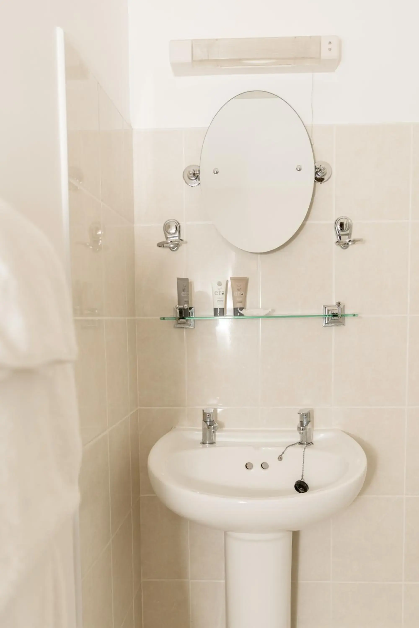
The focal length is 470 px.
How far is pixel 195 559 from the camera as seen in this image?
4.58 ft

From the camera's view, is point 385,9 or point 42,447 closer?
point 42,447

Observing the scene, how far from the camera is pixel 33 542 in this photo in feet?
1.53

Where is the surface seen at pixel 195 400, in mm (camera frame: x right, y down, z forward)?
(-40, 255, 1389)

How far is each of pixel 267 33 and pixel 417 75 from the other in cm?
44

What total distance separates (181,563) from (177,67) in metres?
1.42

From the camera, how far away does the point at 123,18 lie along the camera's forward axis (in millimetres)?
1292

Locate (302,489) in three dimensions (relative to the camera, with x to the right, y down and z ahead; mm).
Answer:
(232, 441, 1182)

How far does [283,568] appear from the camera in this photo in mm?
1166

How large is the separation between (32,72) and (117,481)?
912 millimetres

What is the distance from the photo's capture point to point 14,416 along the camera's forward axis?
0.46 meters

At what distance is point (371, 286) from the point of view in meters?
1.36

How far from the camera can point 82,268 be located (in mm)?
946

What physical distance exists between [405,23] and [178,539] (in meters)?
1.62

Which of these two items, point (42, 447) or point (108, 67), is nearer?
point (42, 447)

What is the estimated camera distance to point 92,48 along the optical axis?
103cm

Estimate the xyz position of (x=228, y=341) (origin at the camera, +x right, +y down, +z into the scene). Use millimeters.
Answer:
(56, 79, 1376)

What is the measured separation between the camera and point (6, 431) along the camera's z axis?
1.45 ft

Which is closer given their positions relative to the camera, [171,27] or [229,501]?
[229,501]

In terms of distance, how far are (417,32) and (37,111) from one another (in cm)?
113

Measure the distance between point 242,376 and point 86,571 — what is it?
65 cm

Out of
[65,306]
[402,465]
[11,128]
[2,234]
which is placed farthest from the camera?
[402,465]

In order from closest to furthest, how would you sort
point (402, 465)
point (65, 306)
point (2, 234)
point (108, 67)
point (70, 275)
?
1. point (2, 234)
2. point (65, 306)
3. point (70, 275)
4. point (108, 67)
5. point (402, 465)
